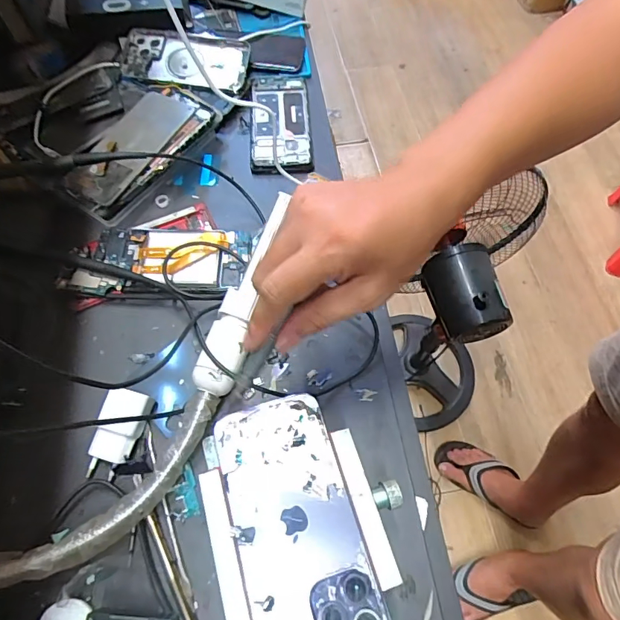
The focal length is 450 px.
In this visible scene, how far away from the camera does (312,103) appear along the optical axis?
1.842 feet

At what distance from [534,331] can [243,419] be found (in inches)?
46.17

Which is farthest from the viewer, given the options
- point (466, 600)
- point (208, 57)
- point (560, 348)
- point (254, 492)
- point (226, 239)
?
point (560, 348)

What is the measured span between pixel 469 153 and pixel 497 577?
3.075 feet

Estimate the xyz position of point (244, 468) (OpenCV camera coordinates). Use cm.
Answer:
(-4.4, 10.7, 30.1)

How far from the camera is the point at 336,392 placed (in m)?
0.400

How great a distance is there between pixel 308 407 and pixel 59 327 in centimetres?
25.6

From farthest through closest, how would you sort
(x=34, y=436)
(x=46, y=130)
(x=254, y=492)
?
(x=46, y=130) > (x=34, y=436) > (x=254, y=492)

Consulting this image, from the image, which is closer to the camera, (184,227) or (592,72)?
(592,72)

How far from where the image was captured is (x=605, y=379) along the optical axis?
25.33 inches

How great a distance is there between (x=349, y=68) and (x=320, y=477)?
72.36 inches

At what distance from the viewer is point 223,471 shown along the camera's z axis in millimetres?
300

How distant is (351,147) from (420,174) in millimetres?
1375

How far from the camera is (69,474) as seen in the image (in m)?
0.360

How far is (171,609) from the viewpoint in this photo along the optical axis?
318 mm

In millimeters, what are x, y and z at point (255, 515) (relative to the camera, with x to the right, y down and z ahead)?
(-35, 132, 288)

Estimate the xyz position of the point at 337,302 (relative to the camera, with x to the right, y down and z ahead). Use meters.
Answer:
(0.017, -0.004, 0.279)

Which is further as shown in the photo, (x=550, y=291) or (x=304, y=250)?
(x=550, y=291)

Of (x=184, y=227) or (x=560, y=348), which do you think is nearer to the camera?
(x=184, y=227)

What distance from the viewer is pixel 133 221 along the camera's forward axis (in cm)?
47.2

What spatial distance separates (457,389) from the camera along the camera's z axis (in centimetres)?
115.2

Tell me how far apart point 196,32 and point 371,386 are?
0.521 meters

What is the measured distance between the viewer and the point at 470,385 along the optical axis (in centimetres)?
117.2
